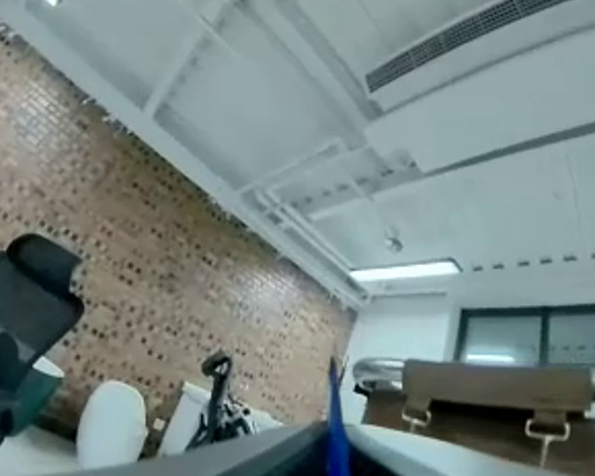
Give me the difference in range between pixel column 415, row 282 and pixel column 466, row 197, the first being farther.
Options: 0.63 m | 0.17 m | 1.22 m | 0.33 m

1.22 m

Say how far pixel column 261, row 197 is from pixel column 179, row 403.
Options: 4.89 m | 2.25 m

2.25 m

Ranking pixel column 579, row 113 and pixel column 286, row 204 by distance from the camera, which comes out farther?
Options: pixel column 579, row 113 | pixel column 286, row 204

pixel column 286, row 204

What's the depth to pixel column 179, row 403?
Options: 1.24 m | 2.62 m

2.62 m

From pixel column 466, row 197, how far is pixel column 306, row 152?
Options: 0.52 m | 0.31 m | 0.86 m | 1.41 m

1.41 m

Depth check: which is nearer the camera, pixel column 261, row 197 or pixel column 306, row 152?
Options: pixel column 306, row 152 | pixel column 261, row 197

pixel column 306, row 152

